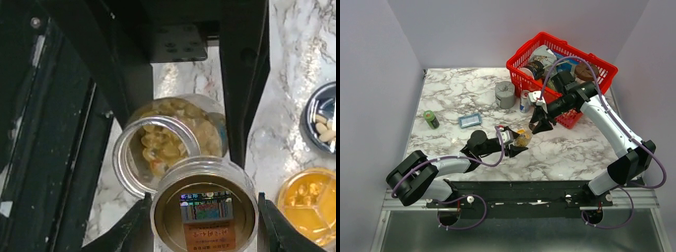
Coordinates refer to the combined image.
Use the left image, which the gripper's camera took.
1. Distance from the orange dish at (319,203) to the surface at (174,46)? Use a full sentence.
The segment joining the surface at (174,46) and the orange dish at (319,203) has a length of 22 cm.
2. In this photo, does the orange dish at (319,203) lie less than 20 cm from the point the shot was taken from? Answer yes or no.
No.
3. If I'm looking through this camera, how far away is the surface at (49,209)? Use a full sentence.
The picture puts the surface at (49,209) at a depth of 42 cm.
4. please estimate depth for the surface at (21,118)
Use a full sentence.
The camera sees the surface at (21,118) at a depth of 44 cm.
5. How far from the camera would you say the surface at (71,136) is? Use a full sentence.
The picture puts the surface at (71,136) at a depth of 43 cm.
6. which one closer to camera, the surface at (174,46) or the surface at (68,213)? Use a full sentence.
From the camera's viewpoint, the closer of the surface at (174,46) and the surface at (68,213) is the surface at (174,46).
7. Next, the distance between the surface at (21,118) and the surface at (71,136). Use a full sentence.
The surface at (71,136) lies at a distance from the surface at (21,118) of about 6 cm.
